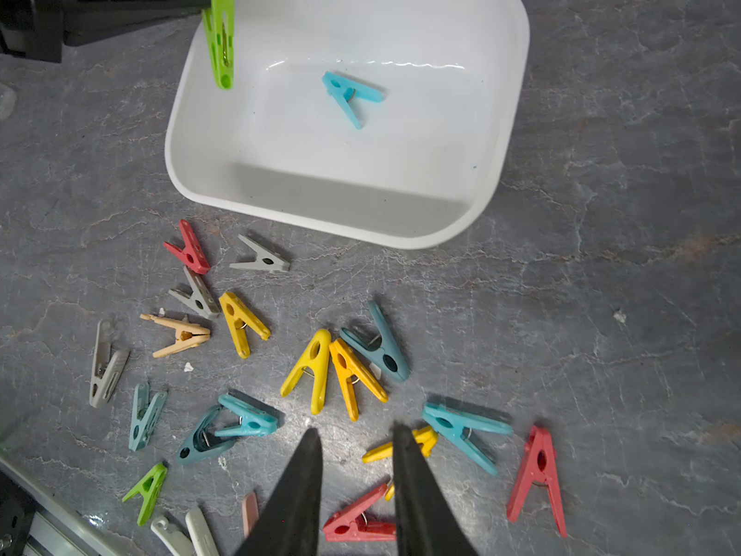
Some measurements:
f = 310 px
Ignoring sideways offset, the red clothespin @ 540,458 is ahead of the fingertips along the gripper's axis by 0.065 m.
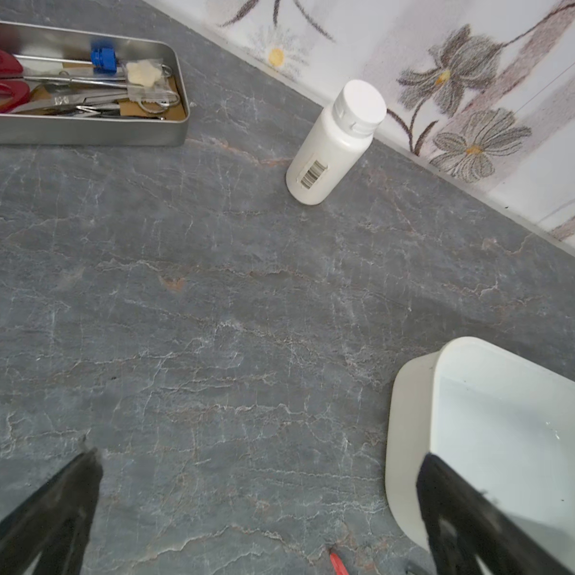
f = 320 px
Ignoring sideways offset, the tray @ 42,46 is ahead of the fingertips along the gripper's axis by 0.273 m.
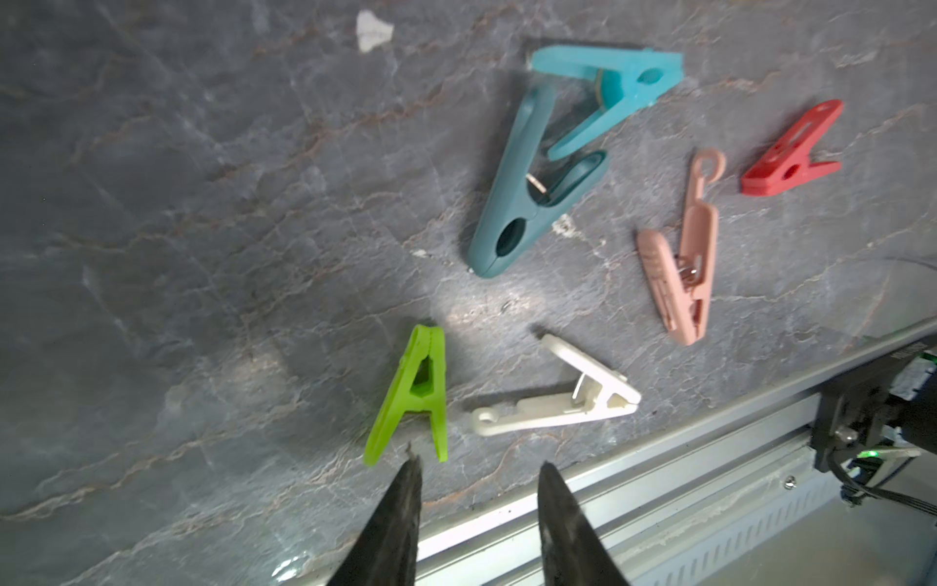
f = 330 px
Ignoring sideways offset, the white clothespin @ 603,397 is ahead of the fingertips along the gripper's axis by 0.040 m.
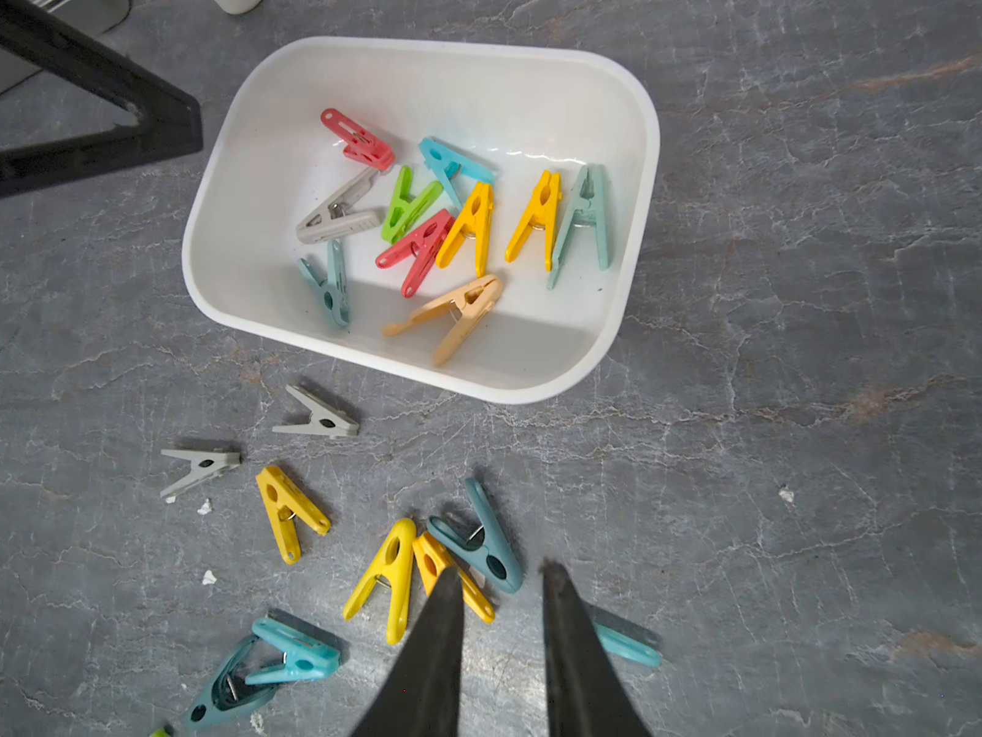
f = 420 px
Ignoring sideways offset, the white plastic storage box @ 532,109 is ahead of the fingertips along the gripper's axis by 0.203 m.
